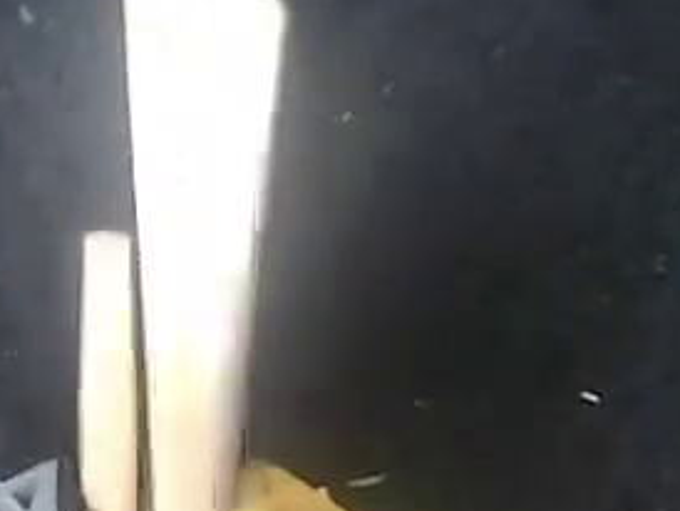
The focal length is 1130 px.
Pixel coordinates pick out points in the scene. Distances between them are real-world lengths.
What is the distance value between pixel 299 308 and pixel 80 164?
0.083 ft

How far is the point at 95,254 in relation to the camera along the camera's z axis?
10.3 centimetres

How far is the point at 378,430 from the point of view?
0.382ft

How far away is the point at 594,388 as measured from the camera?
11.8 centimetres

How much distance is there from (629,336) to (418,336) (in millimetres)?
21

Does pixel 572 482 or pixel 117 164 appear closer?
pixel 117 164

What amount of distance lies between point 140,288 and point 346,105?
2.5cm

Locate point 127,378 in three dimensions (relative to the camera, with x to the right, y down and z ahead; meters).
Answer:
(-0.020, 0.012, 0.106)

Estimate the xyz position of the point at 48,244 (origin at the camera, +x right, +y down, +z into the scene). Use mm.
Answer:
(-27, -1, 103)

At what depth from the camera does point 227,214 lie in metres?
0.102

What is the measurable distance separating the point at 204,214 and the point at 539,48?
3.2 cm

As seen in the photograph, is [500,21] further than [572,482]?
No

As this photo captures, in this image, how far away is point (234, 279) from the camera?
4.08 inches

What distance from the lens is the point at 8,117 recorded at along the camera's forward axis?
0.323 ft

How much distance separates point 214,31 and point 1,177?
23 millimetres

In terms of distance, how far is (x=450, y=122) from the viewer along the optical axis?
10.4cm

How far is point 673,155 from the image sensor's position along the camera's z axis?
0.108 metres

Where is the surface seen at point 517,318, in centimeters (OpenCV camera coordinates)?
(1.7, 0.6, 11.3)

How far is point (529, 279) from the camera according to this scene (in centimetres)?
11.2
